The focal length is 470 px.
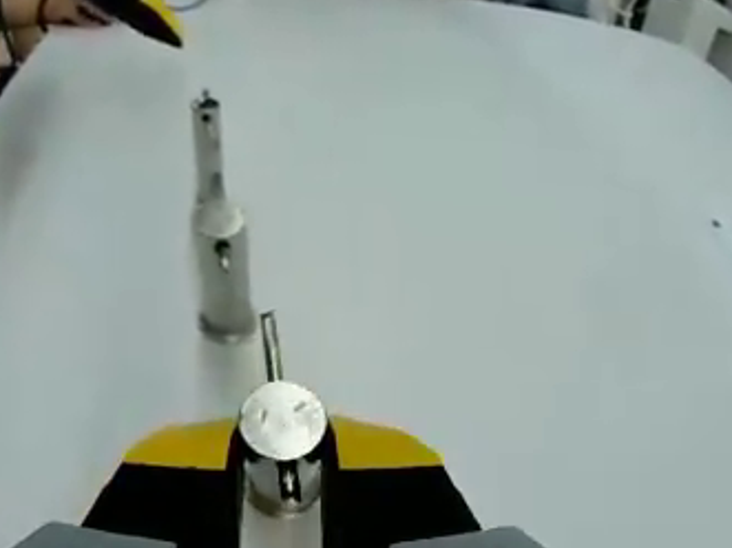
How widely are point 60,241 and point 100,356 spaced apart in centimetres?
7.9

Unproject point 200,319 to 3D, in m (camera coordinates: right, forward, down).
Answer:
(-0.072, 0.198, 0.021)

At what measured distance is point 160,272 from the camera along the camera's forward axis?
0.211 meters

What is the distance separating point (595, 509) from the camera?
0.167 metres

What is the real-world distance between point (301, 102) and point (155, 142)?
0.374ft

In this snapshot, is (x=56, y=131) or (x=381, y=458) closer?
(x=381, y=458)

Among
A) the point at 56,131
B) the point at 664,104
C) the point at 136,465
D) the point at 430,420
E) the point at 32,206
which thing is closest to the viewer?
the point at 136,465

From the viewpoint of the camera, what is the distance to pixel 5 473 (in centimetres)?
13.1

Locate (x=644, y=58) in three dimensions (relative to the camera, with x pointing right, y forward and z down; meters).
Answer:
(0.467, 0.601, -0.316)

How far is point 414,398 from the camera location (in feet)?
0.631

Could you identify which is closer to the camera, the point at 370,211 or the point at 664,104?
the point at 370,211

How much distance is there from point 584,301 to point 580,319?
1.4cm

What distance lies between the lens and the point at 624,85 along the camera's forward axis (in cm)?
48.5

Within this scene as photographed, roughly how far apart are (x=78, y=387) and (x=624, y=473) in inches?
9.52

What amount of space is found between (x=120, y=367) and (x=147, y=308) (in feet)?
0.108

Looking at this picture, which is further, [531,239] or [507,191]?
[507,191]

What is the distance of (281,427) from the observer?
107 millimetres

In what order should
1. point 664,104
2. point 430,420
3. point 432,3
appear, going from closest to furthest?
point 430,420
point 664,104
point 432,3

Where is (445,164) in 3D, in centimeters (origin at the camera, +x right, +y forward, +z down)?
(5.4, 30.5, -7.1)

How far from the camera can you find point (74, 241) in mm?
211

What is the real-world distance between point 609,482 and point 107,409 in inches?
8.49

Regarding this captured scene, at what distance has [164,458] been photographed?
3.32 inches

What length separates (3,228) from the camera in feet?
0.677
